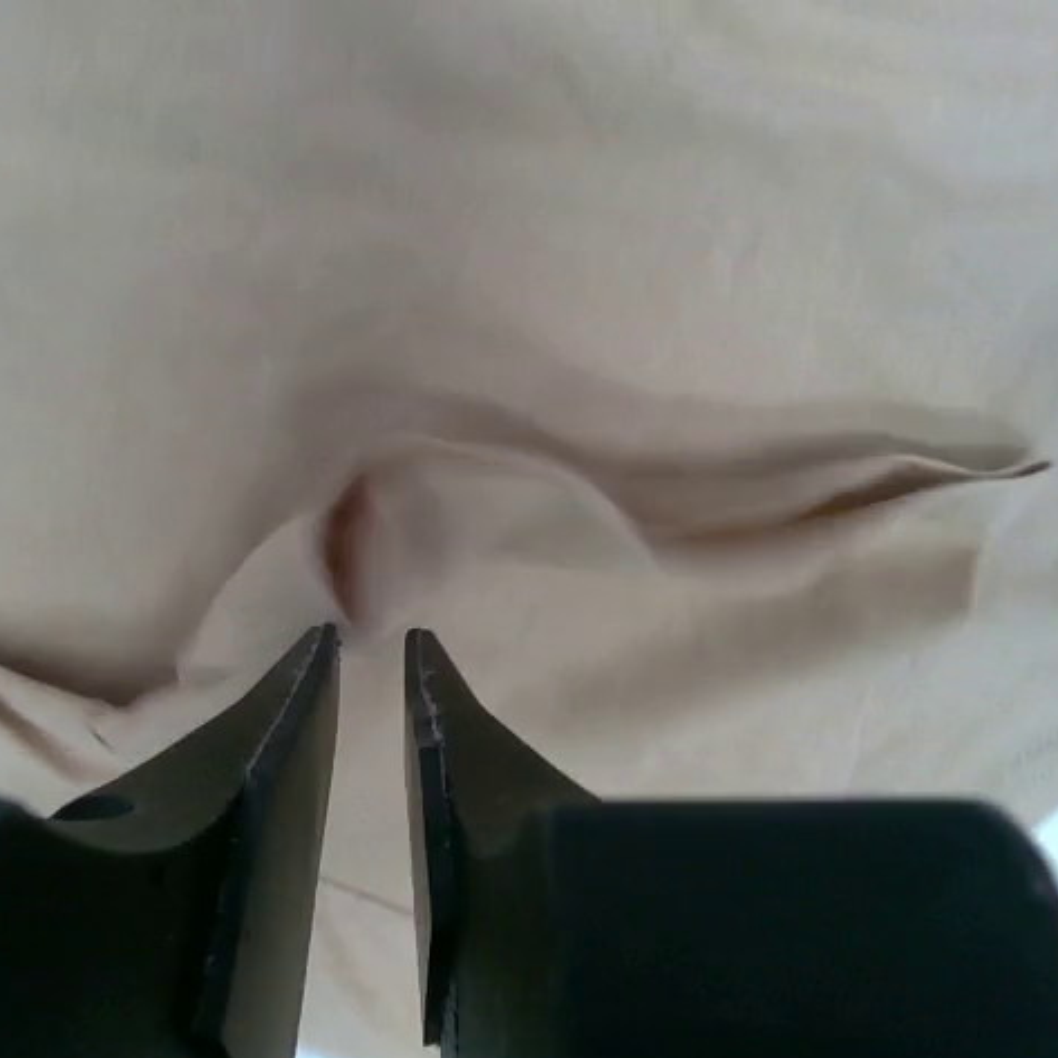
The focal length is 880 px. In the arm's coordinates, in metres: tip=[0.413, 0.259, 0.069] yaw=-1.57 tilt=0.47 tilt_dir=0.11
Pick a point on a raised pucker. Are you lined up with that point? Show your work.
Raised pucker: at (428, 504)
Going straight down, the gripper lands at: (391, 533)
Error right in the image ≈ 0.009 m
Error up in the image ≈ 0.007 m
Image right, in the arm's axes = (cos(yaw), sin(yaw)) = (cos(-1.57), sin(-1.57)) = (0.001, -1.000)
Image up, in the arm's axes = (-sin(yaw), cos(yaw)) = (1.000, 0.001)
Move = error right × image right + error up × image up = 0.009 × (0.001, -1.000) + 0.007 × (1.000, 0.001) = (0.007, -0.009) m
Target = tip + move = (0.413, 0.259) + (0.007, -0.009) = (0.420, 0.250) m
Distance to move = √(0.007² + (-0.009)²) = 0.011 m
Lined up (within 0.02 m)? 0.011 < 0.02, so yes
